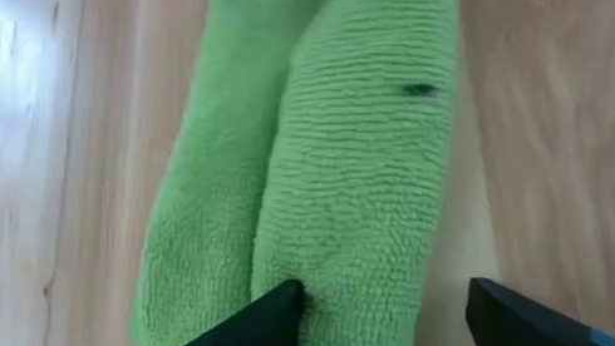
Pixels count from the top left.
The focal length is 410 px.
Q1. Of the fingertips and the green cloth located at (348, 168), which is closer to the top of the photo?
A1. The green cloth located at (348, 168) is nearer the top of the photo than the fingertips.

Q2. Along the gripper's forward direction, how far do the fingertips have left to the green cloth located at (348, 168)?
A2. 0.7 cm along the approach axis.

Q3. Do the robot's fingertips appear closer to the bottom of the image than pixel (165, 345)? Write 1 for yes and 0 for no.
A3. 0.

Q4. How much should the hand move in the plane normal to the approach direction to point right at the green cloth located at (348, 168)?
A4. Go 0.9 cm left and 3.4 cm up.

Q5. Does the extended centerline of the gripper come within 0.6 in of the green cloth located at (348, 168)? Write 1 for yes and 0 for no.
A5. 0

